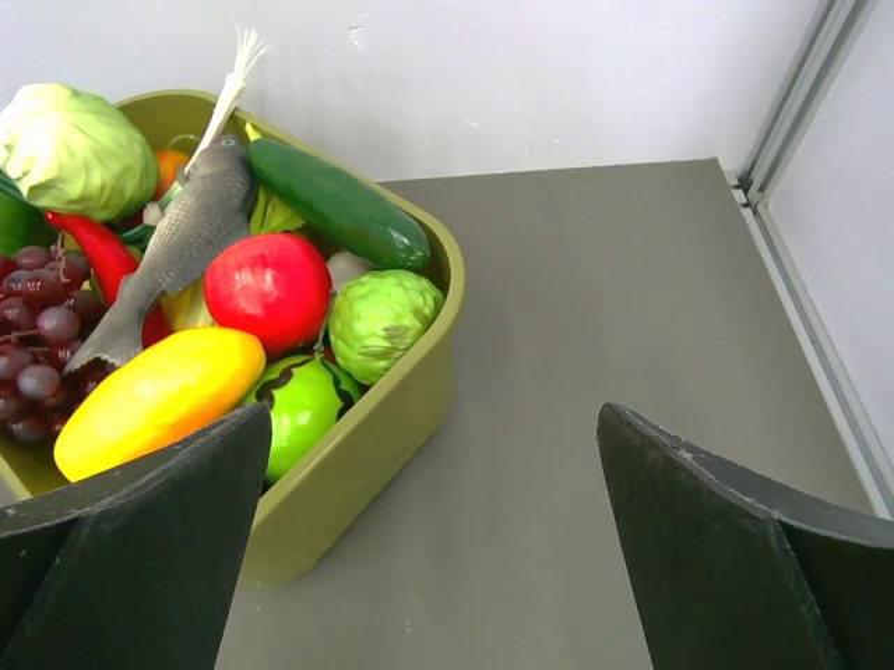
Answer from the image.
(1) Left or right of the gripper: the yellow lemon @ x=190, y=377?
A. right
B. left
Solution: B
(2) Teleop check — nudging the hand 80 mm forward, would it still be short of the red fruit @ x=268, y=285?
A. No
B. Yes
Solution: B
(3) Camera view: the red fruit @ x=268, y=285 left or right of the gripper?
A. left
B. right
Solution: A
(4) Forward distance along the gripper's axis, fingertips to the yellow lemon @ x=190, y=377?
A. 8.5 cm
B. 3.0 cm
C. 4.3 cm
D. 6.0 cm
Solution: A
